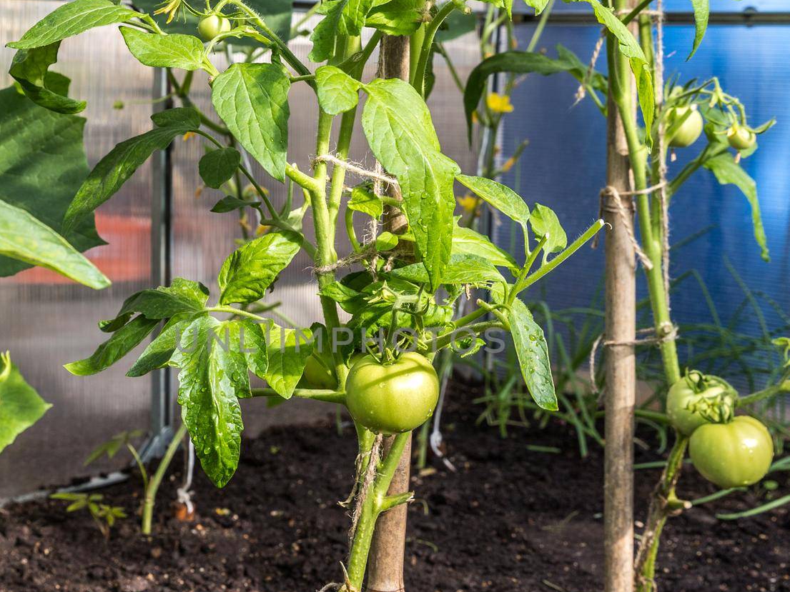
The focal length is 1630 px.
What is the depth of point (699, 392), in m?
1.391
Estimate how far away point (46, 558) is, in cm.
164.6
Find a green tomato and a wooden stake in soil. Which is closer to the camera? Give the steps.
Green tomato: pixel (392, 393), depth ~ 101.3 cm
Wooden stake in soil: pixel (620, 385), depth ~ 139.9 cm
Compare the depths: 101.3 < 139.9
Answer: green tomato
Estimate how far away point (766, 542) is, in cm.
176.0
